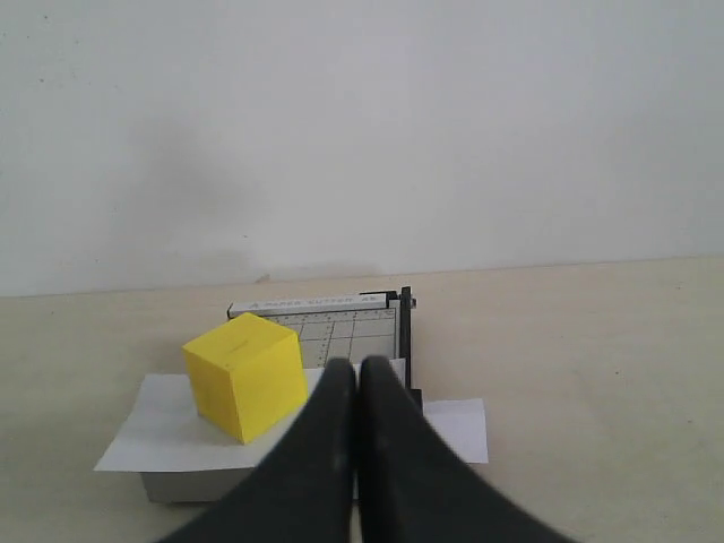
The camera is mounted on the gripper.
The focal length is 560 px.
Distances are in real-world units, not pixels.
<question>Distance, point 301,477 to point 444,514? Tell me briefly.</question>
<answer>Around 1.9 cm, point to point.</answer>
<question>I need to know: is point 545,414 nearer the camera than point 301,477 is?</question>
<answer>no</answer>
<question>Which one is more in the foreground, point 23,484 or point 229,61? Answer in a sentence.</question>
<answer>Point 23,484 is closer.</answer>
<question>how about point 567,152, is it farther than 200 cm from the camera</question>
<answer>no</answer>
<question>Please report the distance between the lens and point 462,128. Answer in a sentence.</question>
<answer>I'd estimate 61.4 cm.</answer>
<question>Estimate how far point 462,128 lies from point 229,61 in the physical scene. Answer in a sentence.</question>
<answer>I'd say 26.4 cm.</answer>
